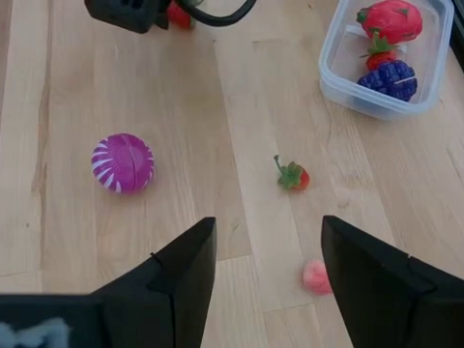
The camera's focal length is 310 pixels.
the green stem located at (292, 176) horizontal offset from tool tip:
Right 1.6 inches.
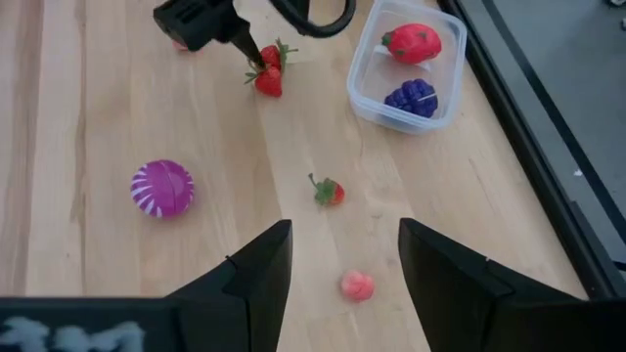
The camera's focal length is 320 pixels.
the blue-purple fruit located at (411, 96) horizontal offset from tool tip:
Right 3.8 inches.
